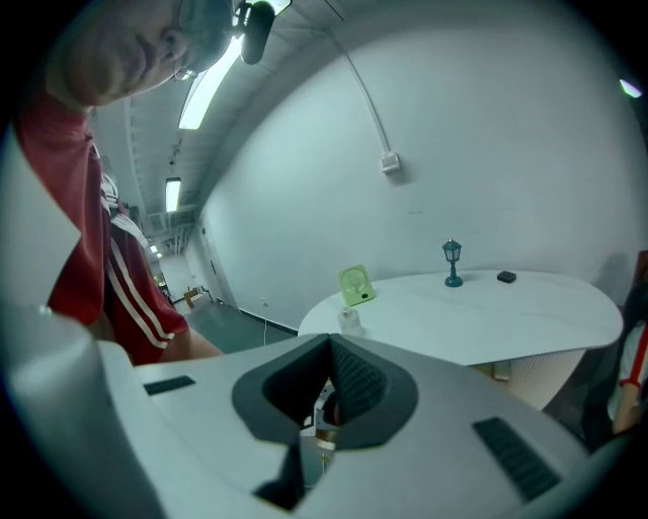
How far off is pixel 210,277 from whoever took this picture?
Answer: 351.5 cm
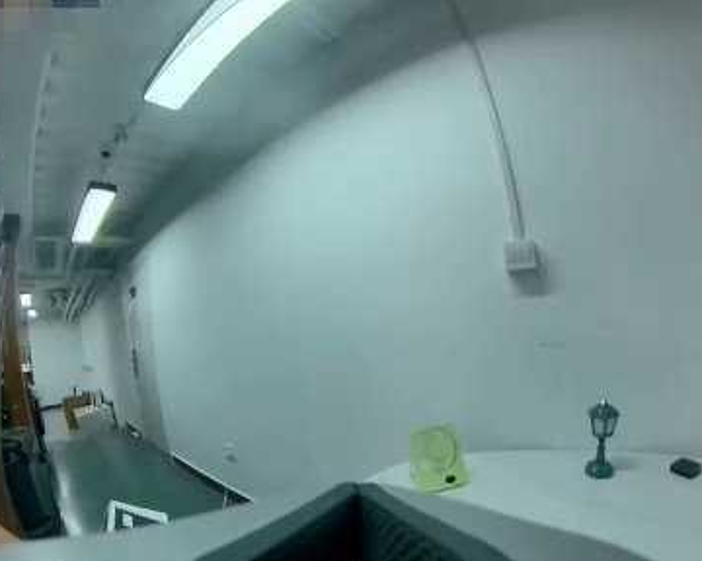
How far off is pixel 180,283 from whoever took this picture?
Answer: 212.5 cm
